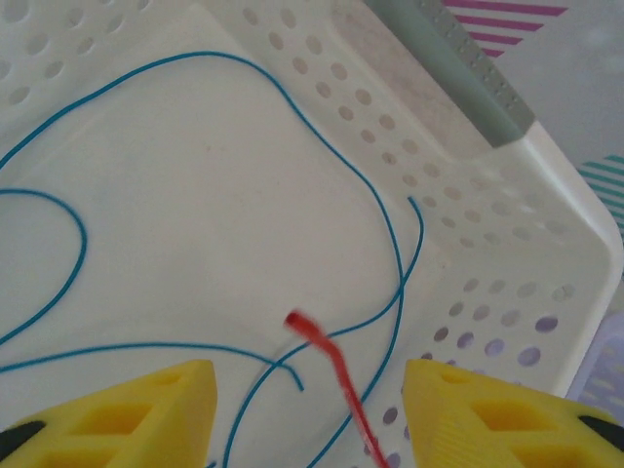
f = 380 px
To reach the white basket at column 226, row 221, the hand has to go left.
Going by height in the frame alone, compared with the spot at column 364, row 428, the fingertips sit higher.
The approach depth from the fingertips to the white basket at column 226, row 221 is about 9.0 centimeters.
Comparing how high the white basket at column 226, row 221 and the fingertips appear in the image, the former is higher.
